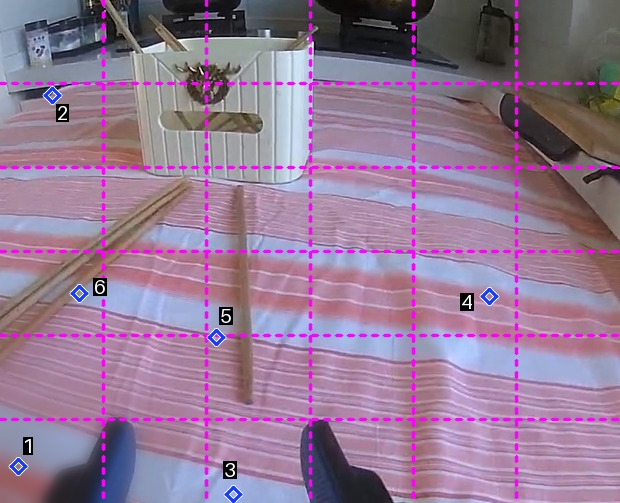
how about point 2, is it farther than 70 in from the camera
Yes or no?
No
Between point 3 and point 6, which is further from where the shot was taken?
Point 6
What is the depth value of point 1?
5.9 in
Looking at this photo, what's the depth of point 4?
11.7 in
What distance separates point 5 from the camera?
9.5 in
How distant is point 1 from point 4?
11.8 in
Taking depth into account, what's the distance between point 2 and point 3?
35.2 in
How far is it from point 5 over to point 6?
3.9 in
